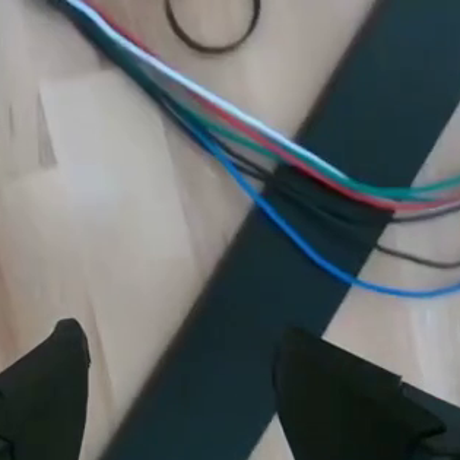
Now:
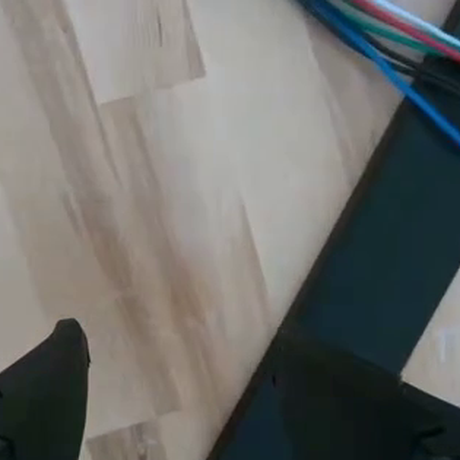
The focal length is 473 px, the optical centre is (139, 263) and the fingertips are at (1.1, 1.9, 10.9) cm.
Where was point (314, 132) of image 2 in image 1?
[166, 230]
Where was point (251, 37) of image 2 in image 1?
[106, 132]
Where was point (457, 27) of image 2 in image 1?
[307, 137]
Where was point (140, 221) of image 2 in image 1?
out of view
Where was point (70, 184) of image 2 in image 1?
out of view
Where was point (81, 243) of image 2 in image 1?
out of view
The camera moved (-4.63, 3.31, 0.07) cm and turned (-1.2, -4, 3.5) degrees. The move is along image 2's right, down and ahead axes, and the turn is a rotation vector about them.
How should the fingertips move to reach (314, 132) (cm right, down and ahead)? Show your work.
In image 1: (166, 230)
Lens distortion: small
Corrected for the turn = (166, 230) rotated by (1.2, 4, -3.5) degrees = (197, 217)
Shift in x = 197 - 314 = -117 px
Pixels from centre = 197 - 139 = 58 px
Depth = (focal length * move right - pixels from centre * move ahead) / shift = (473 * (-4.63) - 58 * 0.07) / (-117) = (-2189.99 - 4.06) / (-117) = -2194.05 / (-117) = 18.8 cm
Right of the camera = (x - centre x) * depth / focal length = (314 - 139) * 18.8 / 473 = 7.0 cm
Down from the camera = (y - centre y) * depth / focal length = (132 - 263) * 18.8 / 473 = -5.2 cm
Offset = (right, down, depth) - fingertips = (7.0, -5.2, 18.8) - (1.1, 1.9, 10.9) = (5.9, -7.1, 7.9) cm
Would the fingertips close on that exact spot? no
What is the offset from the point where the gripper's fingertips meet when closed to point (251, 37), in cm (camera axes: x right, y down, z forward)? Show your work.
In image 1: (106, 132)
Lens distortion: small
Corrected for the turn = (106, 132) rotated by (1.2, 4, -3.5) degrees = (131, 123)
Shift in x = 131 - 251 = -120 px
Pixels from centre = 131 - 139 = -8 px
Depth = (focal length * move right - pixels from centre * move ahead) / shift = (473 * (-4.63) - (-8) * 0.07) / (-120) = (-2189.99 - (-0.56)) / (-120) = -2189.43 / (-120) = 18.2 cm
Right of the camera = (x - centre x) * depth / focal length = (251 - 139) * 18.2 / 473 = 4.3 cm
Down from the camera = (y - centre y) * depth / focal length = (37 - 263) * 18.2 / 473 = -8.7 cm
Offset = (right, down, depth) - fingertips = (4.3, -8.7, 18.2) - (1.1, 1.9, 10.9) = (3.2, -10.6, 7.3) cm
Would the fingertips close on that exact spot? no
